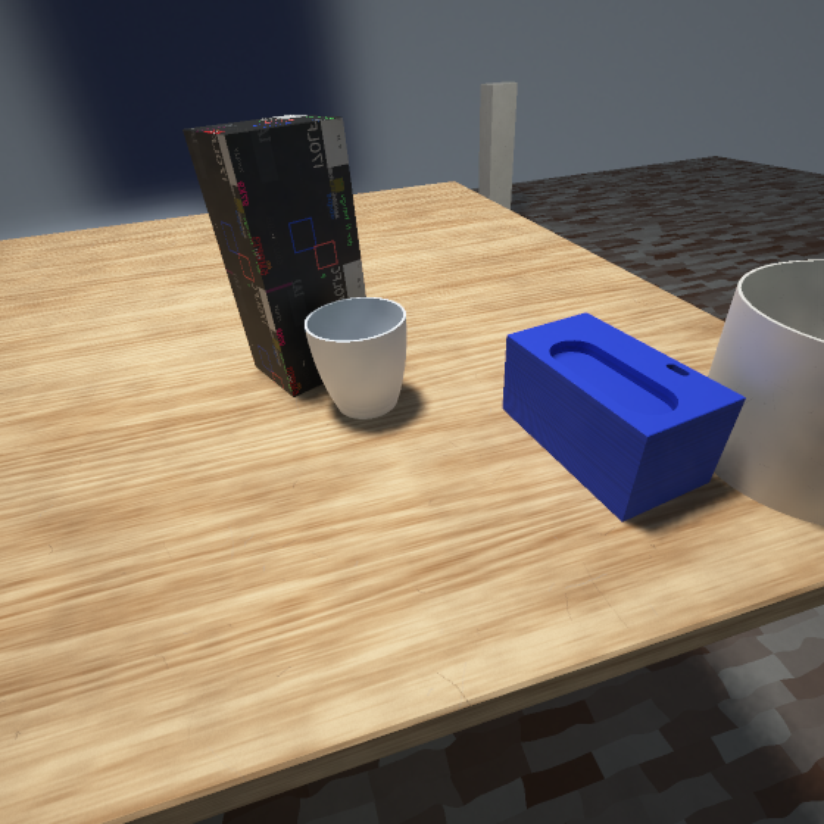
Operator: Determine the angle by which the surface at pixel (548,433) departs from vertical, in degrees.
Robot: 0 deg
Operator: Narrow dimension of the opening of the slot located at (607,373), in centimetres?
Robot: 3.8 cm
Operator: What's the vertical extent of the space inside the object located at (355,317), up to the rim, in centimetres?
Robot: 8.2 cm
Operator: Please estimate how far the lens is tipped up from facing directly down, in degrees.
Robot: 54 deg
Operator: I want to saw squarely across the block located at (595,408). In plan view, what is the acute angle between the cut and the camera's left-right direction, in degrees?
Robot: 21 deg
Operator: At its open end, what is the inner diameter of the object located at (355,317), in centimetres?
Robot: 8.0 cm
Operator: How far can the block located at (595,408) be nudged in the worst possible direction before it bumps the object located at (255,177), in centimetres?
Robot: 15.6 cm
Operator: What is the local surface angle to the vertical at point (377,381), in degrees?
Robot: 9 deg
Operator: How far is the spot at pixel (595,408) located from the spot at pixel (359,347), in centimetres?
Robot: 17.4 cm
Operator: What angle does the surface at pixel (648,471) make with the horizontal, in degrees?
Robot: 90 deg
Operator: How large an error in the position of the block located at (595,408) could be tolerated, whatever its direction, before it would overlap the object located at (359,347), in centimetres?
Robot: 8.2 cm
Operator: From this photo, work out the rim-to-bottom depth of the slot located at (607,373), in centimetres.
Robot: 1.0 cm
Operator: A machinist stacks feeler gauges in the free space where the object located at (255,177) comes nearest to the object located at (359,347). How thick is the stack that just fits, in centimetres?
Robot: 1.4 cm
